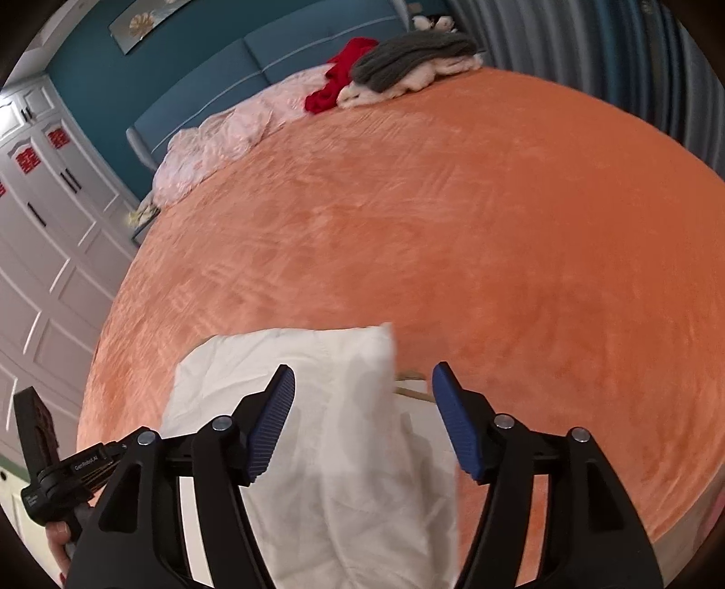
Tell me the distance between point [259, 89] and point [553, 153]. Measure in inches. 60.3 in
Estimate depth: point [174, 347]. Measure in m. 0.401 m
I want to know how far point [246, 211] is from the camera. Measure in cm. 58.8 cm
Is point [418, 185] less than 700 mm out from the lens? yes
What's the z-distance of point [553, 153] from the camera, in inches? 12.8 in
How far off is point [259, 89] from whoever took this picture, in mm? 1164 mm
